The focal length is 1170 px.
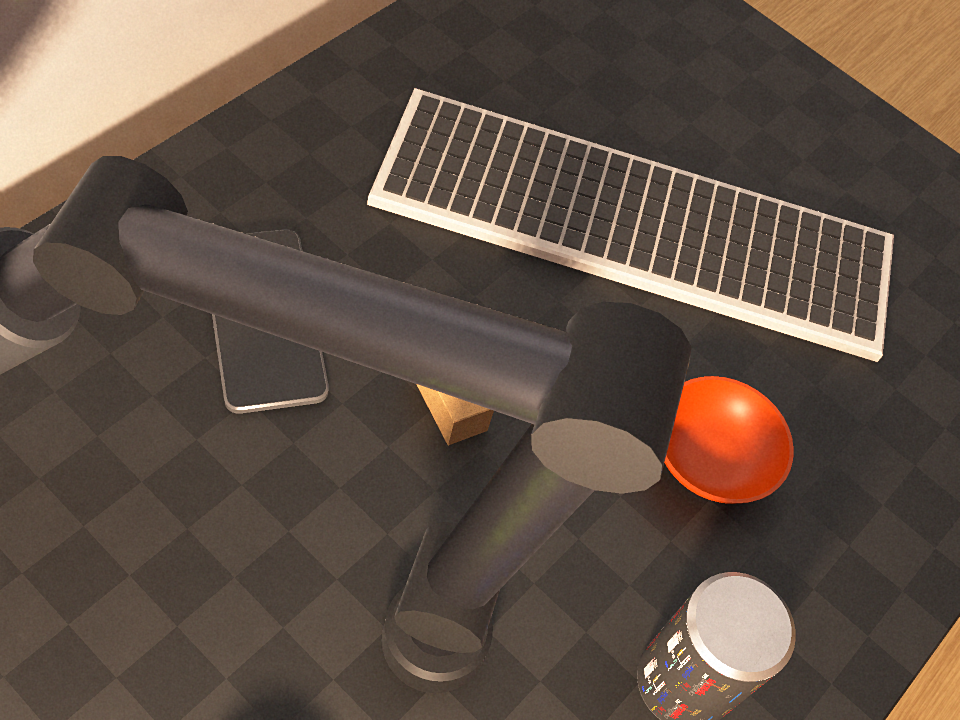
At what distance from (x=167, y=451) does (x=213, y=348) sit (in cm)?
9.0

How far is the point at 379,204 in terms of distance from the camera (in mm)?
951

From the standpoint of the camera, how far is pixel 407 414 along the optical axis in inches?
33.93

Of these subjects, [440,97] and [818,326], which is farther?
[440,97]

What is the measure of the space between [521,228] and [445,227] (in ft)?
0.20

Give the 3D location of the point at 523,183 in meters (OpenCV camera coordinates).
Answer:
(0.036, -0.147, 0.971)

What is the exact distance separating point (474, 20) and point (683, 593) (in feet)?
1.87

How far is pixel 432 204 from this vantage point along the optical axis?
948 millimetres

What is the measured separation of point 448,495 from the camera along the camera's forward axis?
2.731 ft

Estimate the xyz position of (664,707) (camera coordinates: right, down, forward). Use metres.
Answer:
(0.118, 0.223, 0.749)

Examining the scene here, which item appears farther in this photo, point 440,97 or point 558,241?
point 440,97

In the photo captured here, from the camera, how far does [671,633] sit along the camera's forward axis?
712mm

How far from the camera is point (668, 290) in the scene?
3.093ft

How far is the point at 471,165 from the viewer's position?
973 mm

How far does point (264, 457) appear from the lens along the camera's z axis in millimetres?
827

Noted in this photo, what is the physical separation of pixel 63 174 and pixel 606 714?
633 mm

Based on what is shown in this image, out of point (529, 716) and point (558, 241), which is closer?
point (529, 716)
